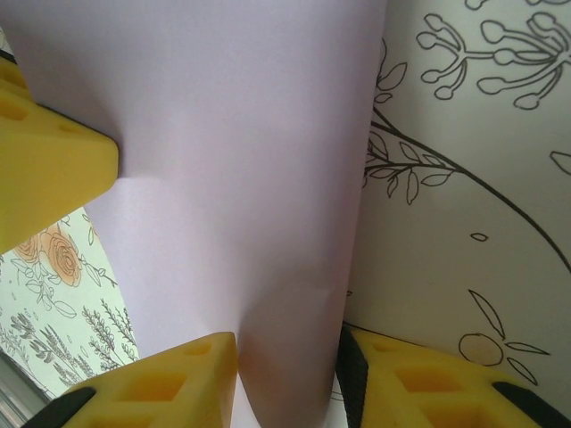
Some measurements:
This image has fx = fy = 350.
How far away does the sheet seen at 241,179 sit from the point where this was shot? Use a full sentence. The sheet seen at 241,179 is at a depth of 85 mm.
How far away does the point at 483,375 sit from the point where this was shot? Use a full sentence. The point at 483,375 is at a depth of 67 mm.
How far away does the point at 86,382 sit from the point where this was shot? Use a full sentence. The point at 86,382 is at a depth of 65 mm.
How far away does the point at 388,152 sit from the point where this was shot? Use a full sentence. The point at 388,152 is at a depth of 76 mm.
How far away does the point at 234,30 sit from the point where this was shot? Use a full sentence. The point at 234,30 is at a depth of 74 mm.
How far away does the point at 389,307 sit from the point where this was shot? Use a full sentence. The point at 389,307 is at a depth of 84 mm.
